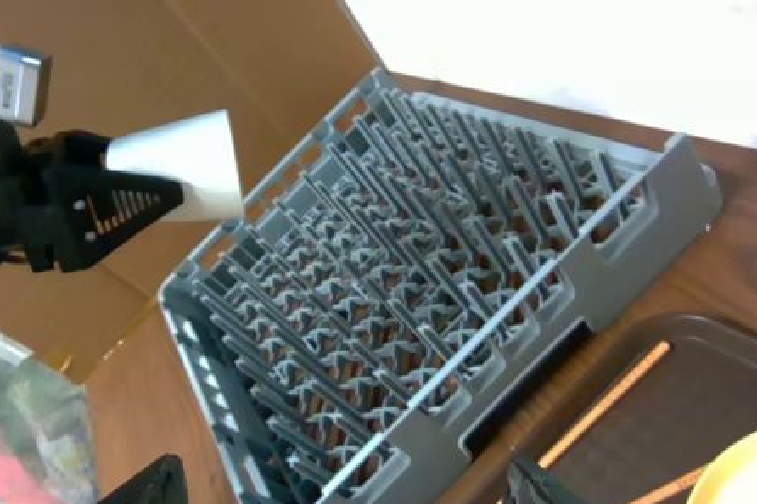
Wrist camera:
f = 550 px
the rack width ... 0.493 m
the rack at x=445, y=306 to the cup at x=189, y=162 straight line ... 0.312 m
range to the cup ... 0.358 m
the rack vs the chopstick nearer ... The chopstick
